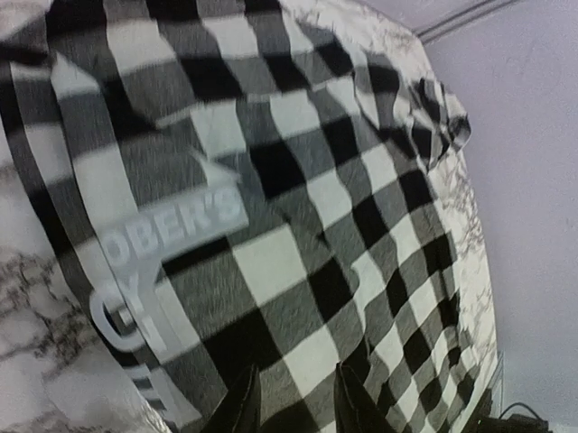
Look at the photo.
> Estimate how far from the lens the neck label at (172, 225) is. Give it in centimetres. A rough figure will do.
roughly 14 centimetres
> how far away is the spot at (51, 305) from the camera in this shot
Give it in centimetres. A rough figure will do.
roughly 12 centimetres
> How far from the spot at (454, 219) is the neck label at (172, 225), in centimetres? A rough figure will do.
roughly 41 centimetres
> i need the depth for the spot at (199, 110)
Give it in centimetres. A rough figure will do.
roughly 17 centimetres
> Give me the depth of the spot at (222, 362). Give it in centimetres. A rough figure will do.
roughly 15 centimetres
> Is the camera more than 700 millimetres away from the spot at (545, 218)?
no
